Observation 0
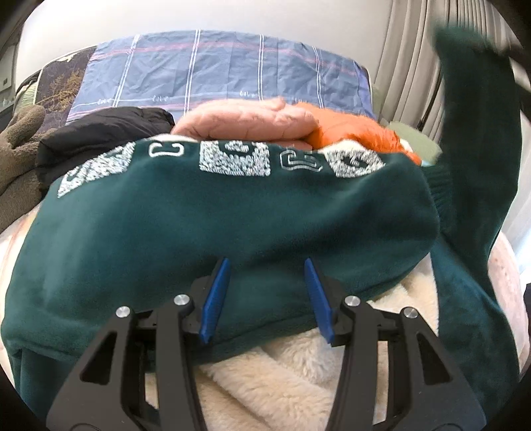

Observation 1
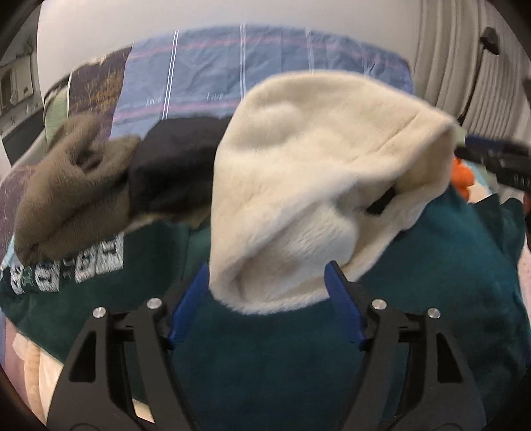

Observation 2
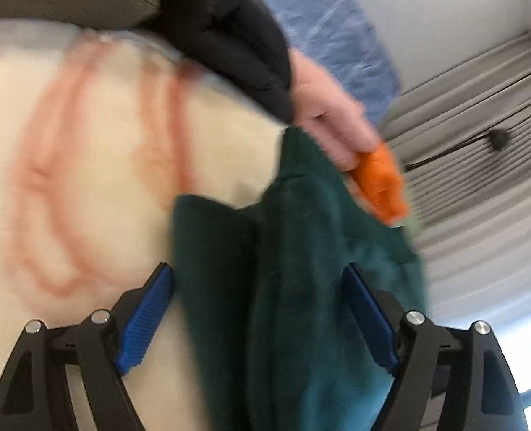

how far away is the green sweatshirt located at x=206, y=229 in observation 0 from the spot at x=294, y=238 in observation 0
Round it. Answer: 0.05 meters.
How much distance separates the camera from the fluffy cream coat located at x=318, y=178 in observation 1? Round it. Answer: 0.14 meters.
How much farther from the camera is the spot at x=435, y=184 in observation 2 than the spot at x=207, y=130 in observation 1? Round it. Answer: 0.98 meters.
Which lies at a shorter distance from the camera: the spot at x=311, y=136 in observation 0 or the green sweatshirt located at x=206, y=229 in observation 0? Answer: The green sweatshirt located at x=206, y=229 in observation 0.
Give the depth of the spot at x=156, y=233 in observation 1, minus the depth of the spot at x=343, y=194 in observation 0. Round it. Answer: 0.06 meters.
